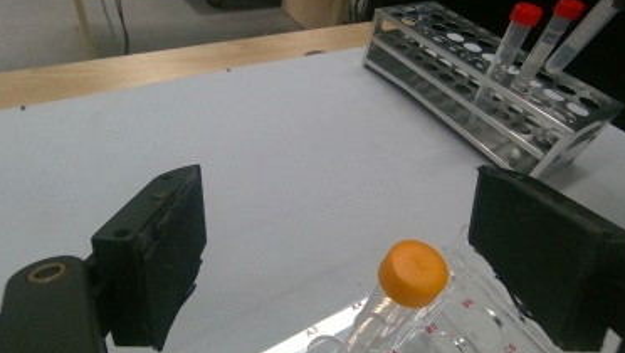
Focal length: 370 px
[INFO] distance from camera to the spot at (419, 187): 0.330 m
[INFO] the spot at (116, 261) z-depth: 0.062 m
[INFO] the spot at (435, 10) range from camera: 0.448 m
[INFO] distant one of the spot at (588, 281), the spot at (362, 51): The spot at (362, 51)
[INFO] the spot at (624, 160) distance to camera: 0.415 m
